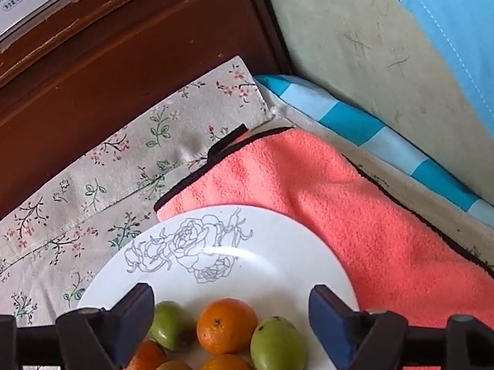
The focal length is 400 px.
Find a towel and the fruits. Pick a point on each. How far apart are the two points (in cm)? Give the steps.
Towel: pixel (369, 224), depth ≈ 21.8 cm
Fruits: pixel (227, 326), depth ≈ 20.0 cm
Offset across the image ≈ 9.6 cm
Depth offset = 21.8 − 20.0 = 1.8 cm
Straight-line distance = √(offset across the image² + depth offset²) = √(9.6² + 1.8²) = 9.8 cm
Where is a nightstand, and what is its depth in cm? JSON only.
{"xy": [85, 63], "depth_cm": 34.8}
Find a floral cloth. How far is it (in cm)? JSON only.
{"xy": [107, 187], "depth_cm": 37.4}
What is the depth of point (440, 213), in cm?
23.5
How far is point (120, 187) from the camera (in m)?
0.37
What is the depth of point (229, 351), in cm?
19.9
